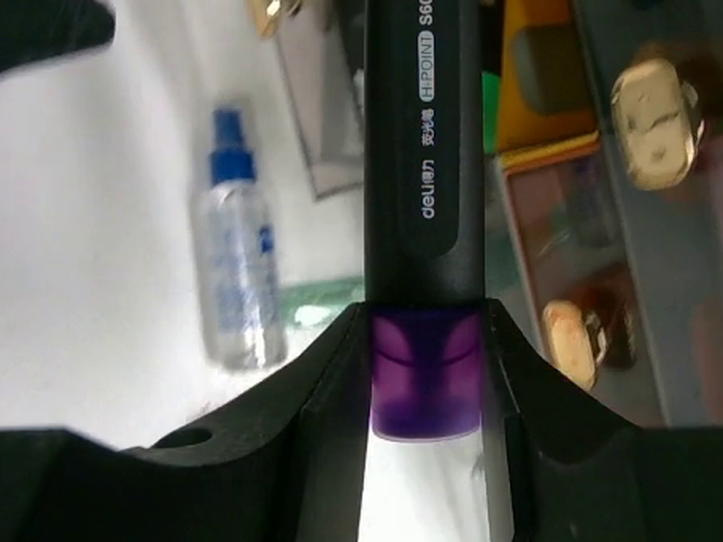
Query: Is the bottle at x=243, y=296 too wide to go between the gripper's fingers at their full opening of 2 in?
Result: no
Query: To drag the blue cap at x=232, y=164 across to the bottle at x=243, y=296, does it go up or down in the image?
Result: down
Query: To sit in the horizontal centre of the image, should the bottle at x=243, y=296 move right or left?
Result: right
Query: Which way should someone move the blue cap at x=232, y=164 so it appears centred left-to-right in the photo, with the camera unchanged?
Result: right
